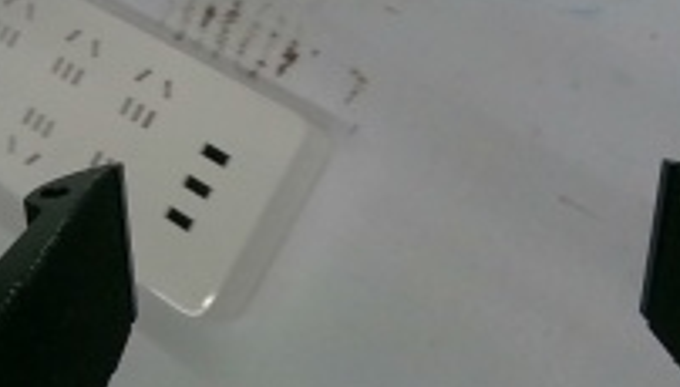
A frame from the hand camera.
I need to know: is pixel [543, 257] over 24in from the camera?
no
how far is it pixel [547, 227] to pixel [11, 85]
Around 22.8cm, point to point.
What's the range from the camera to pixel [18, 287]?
About 7.1cm from the camera.
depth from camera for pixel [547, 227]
Roughly 26.5cm.
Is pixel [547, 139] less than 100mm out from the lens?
no
